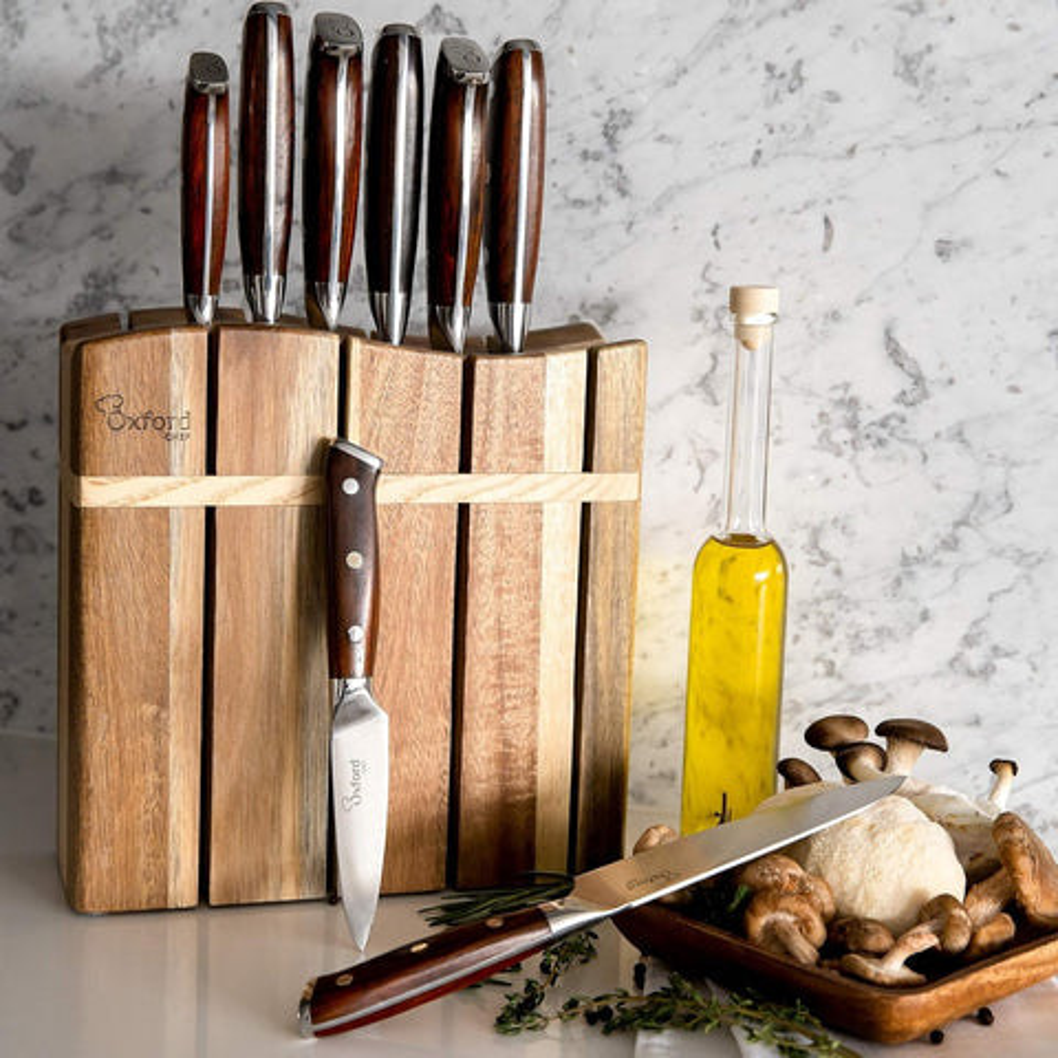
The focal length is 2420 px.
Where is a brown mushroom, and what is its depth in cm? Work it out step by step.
Position in the image: (891, 959)
Edges: (847, 973), (937, 942)
Size in pixels = sqrt((937 - 847)^2 + (973 - 942)^2) = 95 px
Actual size: about 3.5 cm
Distance = focal length * actual size / size in pixels = 2420 * 3.5 / 95 = 89.2 cm
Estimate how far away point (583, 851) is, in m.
1.027
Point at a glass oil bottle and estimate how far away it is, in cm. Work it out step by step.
Position in the image: (739, 605)
Edges: (721, 821), (757, 287)
Size in pixels = sqrt((757 - 721)^2 + (821 - 287)^2) = 535 px
Actual size: about 23.1 cm
Distance = focal length * actual size / size in pixels = 2420 * 23.1 / 535 = 104.5 cm
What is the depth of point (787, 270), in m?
1.107
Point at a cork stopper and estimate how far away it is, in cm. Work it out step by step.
Position in the image: (752, 314)
Edges: (752, 347), (754, 287)
Size in pixels = sqrt((754 - 752)^2 + (347 - 287)^2) = 60 px
Actual size: about 2.5 cm
Distance = focal length * actual size / size in pixels = 2420 * 2.5 / 60 = 100.8 cm
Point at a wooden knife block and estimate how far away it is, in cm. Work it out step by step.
Position in the image: (256, 607)
Edges: (62, 699), (635, 505)
Size in pixels = sqrt((635 - 62)^2 + (699 - 505)^2) = 605 px
Actual size: about 24.4 cm
Distance = focal length * actual size / size in pixels = 2420 * 24.4 / 605 = 97.6 cm
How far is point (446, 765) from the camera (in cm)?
100.1
